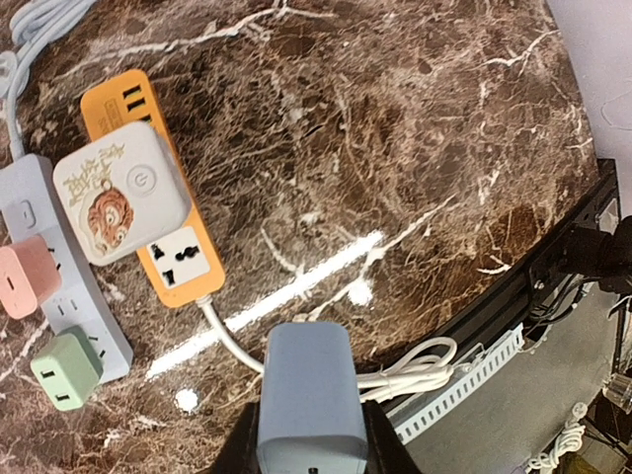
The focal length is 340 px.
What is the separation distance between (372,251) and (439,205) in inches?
3.16

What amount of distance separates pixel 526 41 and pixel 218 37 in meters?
0.358

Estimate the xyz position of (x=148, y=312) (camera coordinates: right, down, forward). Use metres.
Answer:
(-0.123, 0.058, 0.239)

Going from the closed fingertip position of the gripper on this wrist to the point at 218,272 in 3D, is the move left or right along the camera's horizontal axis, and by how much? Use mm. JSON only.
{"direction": "left", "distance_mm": 62}

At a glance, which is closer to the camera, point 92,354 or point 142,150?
point 142,150

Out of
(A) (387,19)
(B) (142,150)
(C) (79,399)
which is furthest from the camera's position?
(A) (387,19)

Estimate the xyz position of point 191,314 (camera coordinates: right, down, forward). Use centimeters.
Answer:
(-9.1, 5.9, 24.9)

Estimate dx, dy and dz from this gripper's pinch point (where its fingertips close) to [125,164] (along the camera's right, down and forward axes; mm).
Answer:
(-85, -88, 45)

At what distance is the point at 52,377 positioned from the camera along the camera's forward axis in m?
0.155

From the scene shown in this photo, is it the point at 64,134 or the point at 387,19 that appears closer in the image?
the point at 64,134

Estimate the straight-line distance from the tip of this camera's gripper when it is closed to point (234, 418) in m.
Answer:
0.225

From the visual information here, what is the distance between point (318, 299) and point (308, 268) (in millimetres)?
29

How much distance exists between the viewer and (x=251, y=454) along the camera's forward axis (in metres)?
0.067

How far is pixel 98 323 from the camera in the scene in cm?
20.3

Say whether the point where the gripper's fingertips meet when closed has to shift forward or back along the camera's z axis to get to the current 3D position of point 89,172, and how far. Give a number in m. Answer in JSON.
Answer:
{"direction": "forward", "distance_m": 0.040}

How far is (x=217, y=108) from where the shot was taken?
0.753ft

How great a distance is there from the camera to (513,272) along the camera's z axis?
34.8 centimetres

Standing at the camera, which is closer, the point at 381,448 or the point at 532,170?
the point at 381,448

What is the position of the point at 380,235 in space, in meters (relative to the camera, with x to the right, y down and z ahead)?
(0.062, -0.002, 0.286)

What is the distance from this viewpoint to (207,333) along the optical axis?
25.6 cm

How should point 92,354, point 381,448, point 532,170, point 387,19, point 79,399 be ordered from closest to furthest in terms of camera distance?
1. point 381,448
2. point 79,399
3. point 92,354
4. point 387,19
5. point 532,170

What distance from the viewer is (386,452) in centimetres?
6.5

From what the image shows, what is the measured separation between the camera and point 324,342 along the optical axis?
97 millimetres

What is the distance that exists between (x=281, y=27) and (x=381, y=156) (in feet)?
0.441

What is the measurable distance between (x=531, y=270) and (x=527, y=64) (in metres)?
0.249

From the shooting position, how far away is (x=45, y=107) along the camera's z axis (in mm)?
189

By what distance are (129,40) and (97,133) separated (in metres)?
0.083
